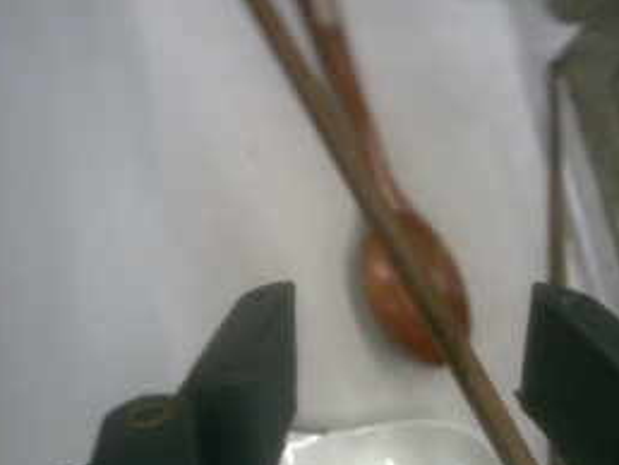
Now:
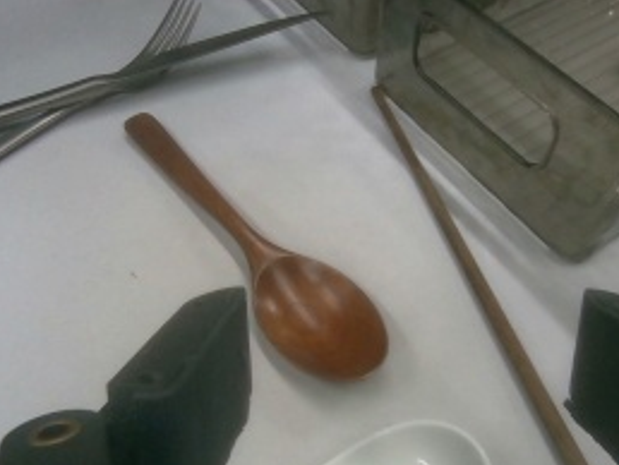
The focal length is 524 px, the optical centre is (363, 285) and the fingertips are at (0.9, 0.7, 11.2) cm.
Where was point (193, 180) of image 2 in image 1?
[343, 80]
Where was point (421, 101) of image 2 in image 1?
[595, 100]
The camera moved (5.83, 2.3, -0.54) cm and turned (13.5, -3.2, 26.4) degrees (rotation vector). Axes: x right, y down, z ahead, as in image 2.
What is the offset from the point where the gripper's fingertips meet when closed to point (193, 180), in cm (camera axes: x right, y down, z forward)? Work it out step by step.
Match in image 1: (343, 80)
Lens distortion: small
Without the rotation = (343, 80) rotated by (-13.5, 3.2, -26.4) degrees = (315, 231)
Disparity in x = 315 - 193 = 122 px
Pixels from centre = 315 - 363 = -48 px
Depth = (focal length * move right - pixels from centre * move ahead) / disparity = (524 * 5.83 - (-48) * (-0.54)) / 122 = (3054.92 - 25.92) / 122 = 3029 / 122 = 24.8 cm
Right of the camera = (x - centre x) * depth / focal length = (193 - 363) * 24.8 / 524 = -8.0 cm
Down from the camera = (y - centre y) * depth / focal length = (180 - 285) * 24.8 / 524 = -5.0 cm
Offset = (right, down, depth) - fingertips = (-8.0, -5.0, 24.8) - (0.9, 0.7, 11.2) = (-8.9, -5.7, 13.6) cm
Between the fingers? no
